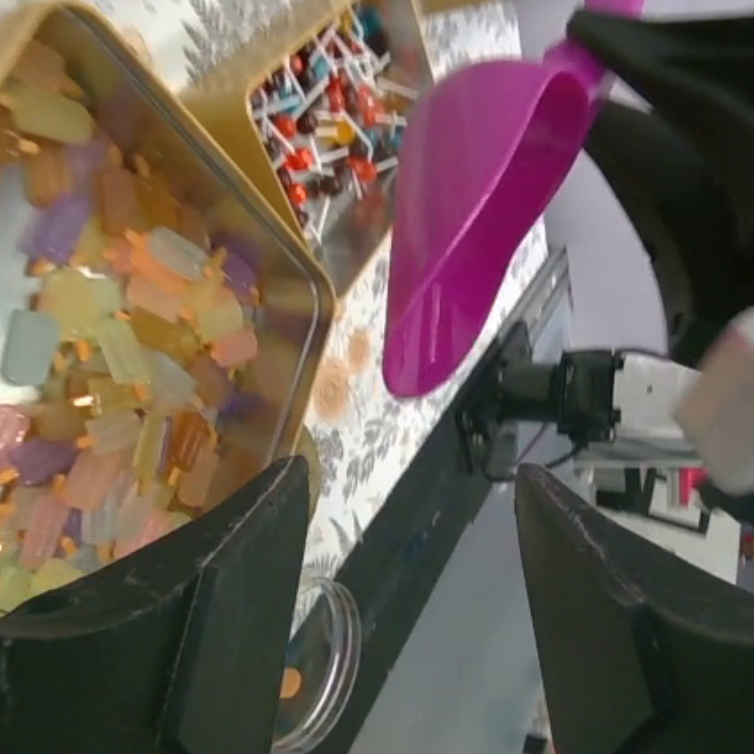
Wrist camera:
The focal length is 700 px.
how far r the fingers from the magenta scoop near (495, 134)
8.0cm

